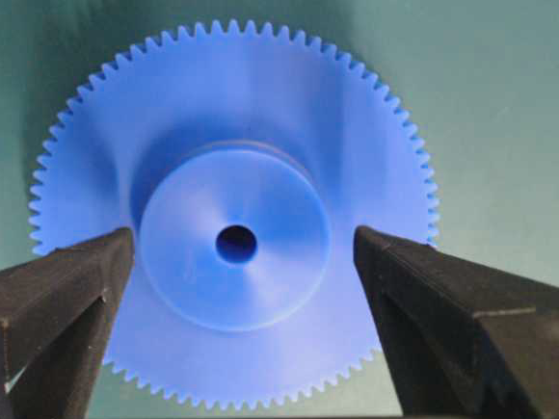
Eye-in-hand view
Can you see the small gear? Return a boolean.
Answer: true
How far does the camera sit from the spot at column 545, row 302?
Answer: 10.3cm
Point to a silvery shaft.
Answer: not found
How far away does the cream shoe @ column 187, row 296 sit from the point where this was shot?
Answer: no cream shoe in view
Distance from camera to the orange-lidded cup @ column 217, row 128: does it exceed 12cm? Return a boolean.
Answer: can't see any orange-lidded cup
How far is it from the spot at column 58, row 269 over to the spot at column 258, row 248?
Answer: 6.7cm
